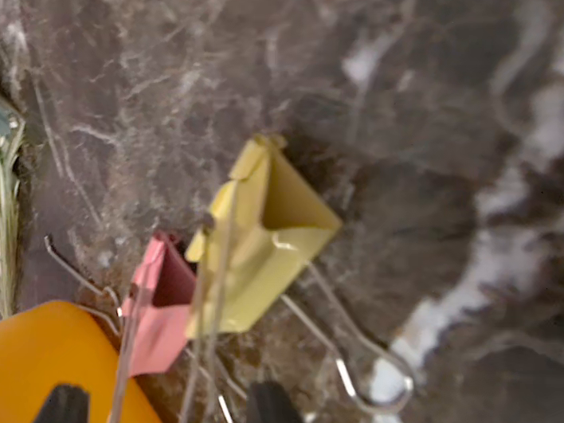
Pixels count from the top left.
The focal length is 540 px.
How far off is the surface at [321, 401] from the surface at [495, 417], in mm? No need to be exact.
Around 46 mm
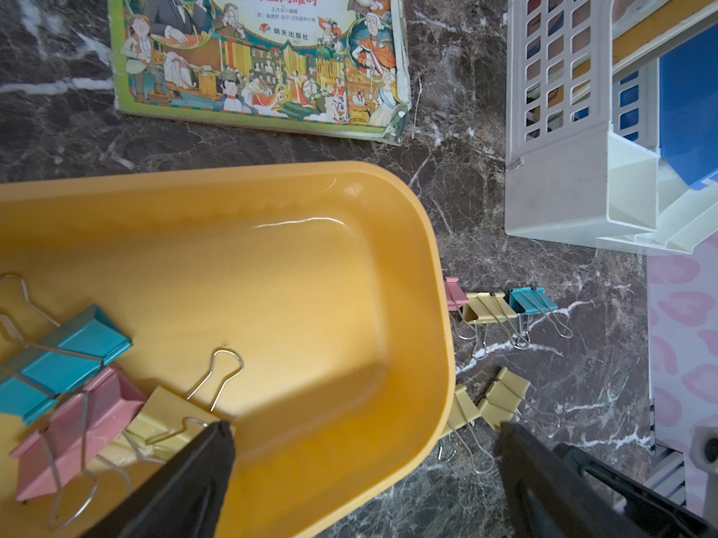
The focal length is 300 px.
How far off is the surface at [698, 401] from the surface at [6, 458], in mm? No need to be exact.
Around 784 mm
